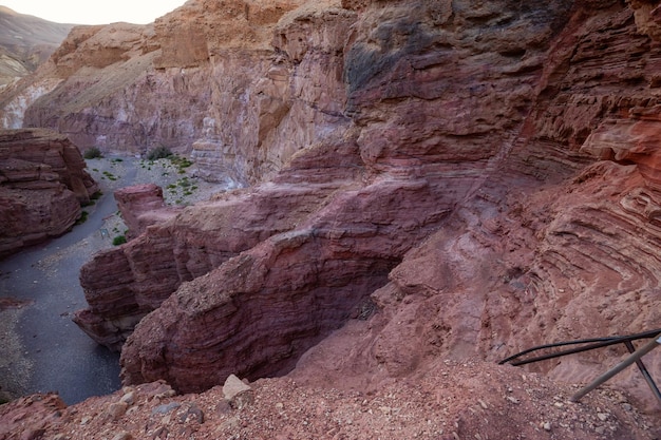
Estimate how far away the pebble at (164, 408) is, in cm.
468.4
